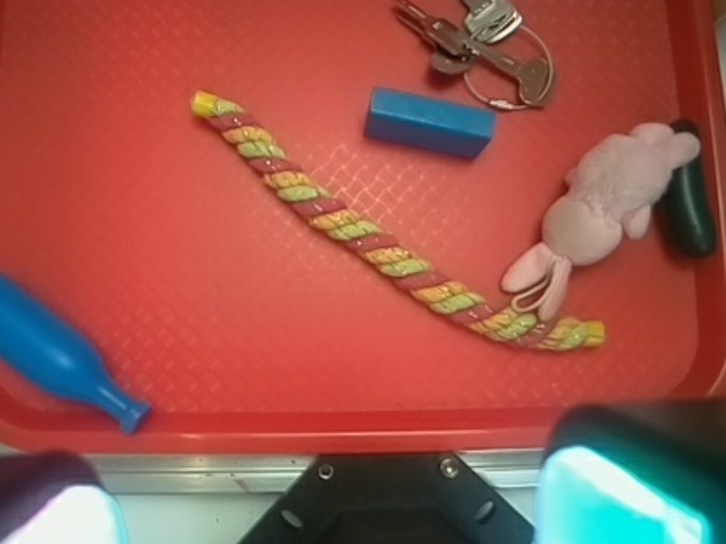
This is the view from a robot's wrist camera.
* **the tray located at (333,387) depth from viewpoint:** 292 mm
* **the surface at (489,472) observed depth:** 291 mm
* **sensor-to-surface at (153,229) distance:** 296 mm
* **depth to the surface at (342,463):** 273 mm
* **Euclidean the tray located at (333,387)–the surface at (423,193):** 112 mm
* **distance between the surface at (342,463) and the surface at (449,350):** 79 mm
